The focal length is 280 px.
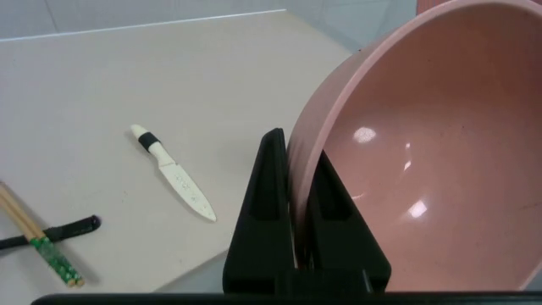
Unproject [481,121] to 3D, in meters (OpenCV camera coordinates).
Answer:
(0.112, -0.019, 0.146)

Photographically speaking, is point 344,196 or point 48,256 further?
point 48,256

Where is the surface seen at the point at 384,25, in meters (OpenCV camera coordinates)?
(0.482, -0.554, 1.153)

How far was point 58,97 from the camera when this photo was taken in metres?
0.44

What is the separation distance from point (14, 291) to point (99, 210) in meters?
0.10

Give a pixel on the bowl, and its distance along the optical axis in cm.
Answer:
(424,161), 16.2 cm

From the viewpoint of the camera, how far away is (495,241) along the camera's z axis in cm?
14.7

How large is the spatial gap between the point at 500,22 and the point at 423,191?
9.5cm

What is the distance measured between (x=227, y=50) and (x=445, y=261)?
617mm

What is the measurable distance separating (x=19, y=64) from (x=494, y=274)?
2.235 feet

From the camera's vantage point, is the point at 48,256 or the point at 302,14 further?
the point at 302,14

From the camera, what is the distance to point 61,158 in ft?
1.20

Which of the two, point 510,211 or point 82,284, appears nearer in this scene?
point 510,211

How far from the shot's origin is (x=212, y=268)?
1.029ft

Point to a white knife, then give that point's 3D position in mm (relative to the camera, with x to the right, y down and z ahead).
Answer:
(169, 169), at (-136, 17, 375)

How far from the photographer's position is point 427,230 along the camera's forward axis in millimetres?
161

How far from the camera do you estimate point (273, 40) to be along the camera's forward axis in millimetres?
735

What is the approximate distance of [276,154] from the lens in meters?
0.10

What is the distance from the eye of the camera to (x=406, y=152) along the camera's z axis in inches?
6.36
